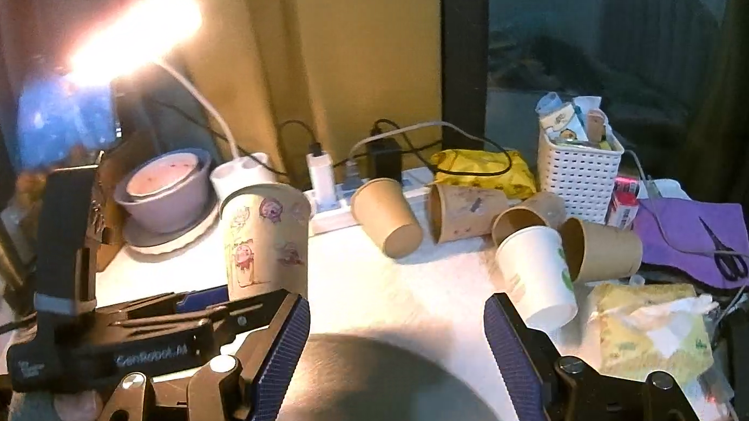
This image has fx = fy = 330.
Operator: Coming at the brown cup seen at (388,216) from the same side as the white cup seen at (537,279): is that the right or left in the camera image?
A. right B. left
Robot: A. right
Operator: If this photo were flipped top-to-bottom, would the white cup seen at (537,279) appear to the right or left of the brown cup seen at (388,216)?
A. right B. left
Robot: A. right
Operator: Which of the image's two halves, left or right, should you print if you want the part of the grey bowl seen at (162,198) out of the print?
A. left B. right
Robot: B. right
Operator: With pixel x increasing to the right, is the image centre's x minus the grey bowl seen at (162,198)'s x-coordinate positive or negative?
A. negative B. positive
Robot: B. positive
